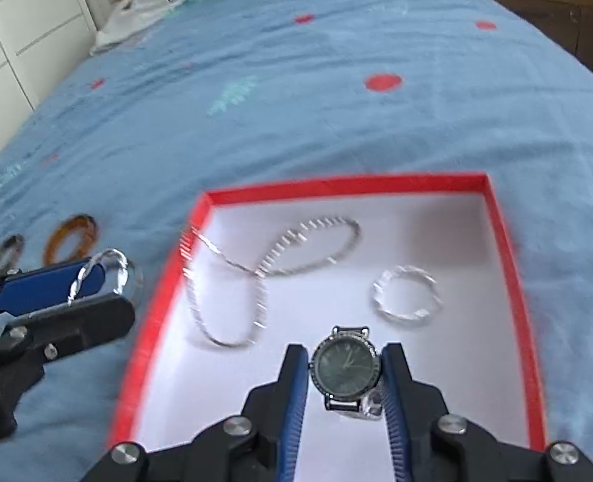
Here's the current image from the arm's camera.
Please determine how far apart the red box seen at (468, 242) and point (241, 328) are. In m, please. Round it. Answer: 0.16
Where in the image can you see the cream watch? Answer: No cream watch in this image.
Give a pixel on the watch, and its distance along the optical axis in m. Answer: (348, 366), 0.11m
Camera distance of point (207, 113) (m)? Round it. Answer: 0.46
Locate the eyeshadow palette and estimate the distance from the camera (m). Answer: Eyeshadow palette not visible.
